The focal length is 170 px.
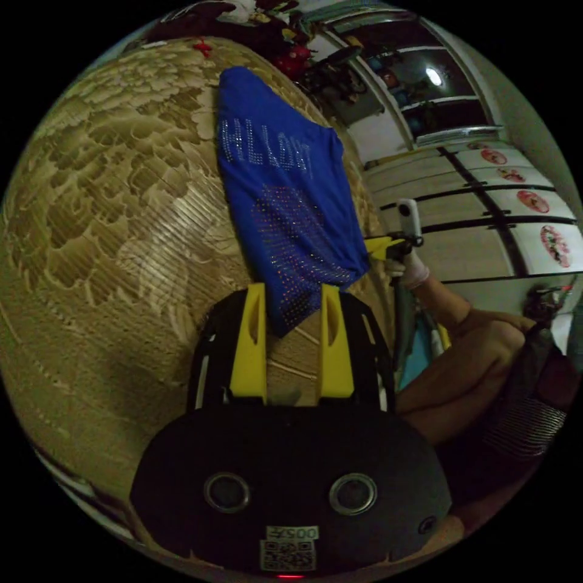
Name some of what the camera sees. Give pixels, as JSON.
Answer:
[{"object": "tan patterned mat", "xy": [109, 200]}, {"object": "blue short sleeve shirt", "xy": [282, 200]}]

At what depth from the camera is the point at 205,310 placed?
0.107m

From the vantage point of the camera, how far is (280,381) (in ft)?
0.493

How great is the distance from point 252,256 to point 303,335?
96 millimetres

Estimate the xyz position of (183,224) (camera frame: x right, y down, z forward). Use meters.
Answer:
(-0.074, -0.049, 0.094)

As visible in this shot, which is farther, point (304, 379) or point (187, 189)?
point (304, 379)

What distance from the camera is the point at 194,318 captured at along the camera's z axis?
101 millimetres

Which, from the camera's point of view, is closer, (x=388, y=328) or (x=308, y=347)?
(x=308, y=347)

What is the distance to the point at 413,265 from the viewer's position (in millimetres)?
295

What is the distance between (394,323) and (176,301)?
588mm

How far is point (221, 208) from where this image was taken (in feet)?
0.380

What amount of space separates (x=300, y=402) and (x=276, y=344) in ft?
0.257

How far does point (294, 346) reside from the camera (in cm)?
16.6

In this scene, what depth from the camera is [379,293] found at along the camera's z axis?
0.387 meters

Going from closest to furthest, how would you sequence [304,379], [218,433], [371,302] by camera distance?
[218,433], [304,379], [371,302]

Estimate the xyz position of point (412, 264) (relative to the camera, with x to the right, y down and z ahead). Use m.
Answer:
(0.243, -0.065, 0.293)

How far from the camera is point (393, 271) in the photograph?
30.4 centimetres

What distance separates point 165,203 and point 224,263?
6.3 cm
